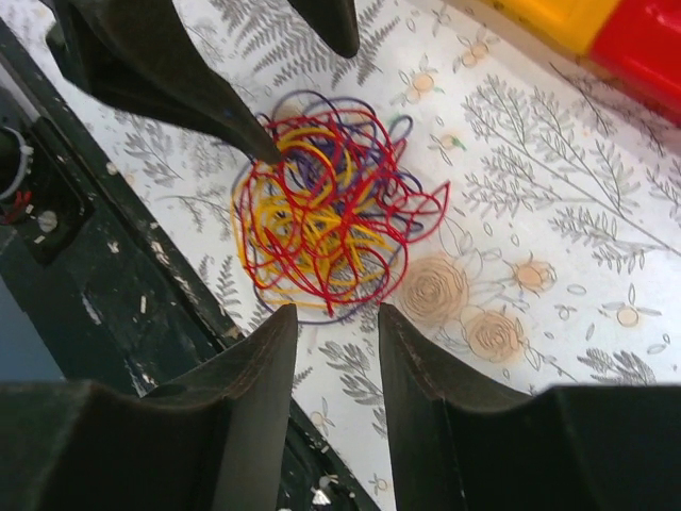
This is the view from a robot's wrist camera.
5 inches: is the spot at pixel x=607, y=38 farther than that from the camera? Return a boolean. true
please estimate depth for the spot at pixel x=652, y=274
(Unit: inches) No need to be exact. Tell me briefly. About 8 inches from the camera.
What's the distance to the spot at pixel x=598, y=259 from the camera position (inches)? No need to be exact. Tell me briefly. Somewhere near 8 inches.
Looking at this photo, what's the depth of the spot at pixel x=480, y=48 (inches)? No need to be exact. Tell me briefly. Somewhere near 10 inches.
